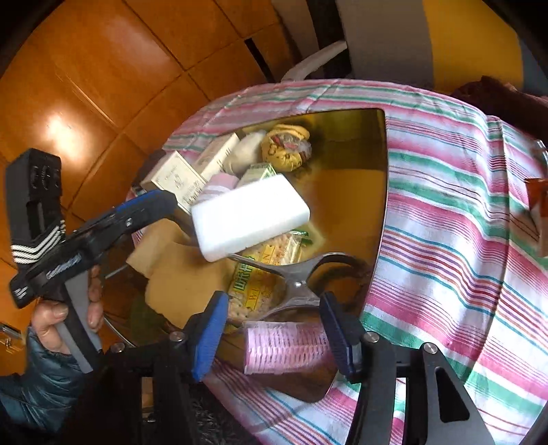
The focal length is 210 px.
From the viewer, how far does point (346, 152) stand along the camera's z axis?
0.235 metres

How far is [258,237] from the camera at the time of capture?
17.4 cm

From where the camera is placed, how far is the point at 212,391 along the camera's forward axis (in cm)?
15.9

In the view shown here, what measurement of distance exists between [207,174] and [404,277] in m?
0.259

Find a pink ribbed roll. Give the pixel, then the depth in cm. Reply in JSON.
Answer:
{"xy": [284, 346], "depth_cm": 10.8}

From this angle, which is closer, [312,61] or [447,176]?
[447,176]

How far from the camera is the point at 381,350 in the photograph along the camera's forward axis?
0.207 feet

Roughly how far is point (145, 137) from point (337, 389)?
99.6cm

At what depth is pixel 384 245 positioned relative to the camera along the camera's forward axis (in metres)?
0.165

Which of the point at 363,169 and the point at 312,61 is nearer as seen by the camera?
the point at 363,169

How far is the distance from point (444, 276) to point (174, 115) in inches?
40.49

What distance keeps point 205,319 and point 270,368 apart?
5.1cm

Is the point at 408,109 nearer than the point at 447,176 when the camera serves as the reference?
No

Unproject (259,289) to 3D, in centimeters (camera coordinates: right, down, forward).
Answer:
(-1.0, 4.4, 16.9)

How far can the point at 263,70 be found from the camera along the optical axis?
3.037 ft

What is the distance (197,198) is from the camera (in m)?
0.245

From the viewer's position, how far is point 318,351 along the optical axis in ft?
0.349

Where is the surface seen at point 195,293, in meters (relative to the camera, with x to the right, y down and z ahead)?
(-0.067, 0.051, 0.172)
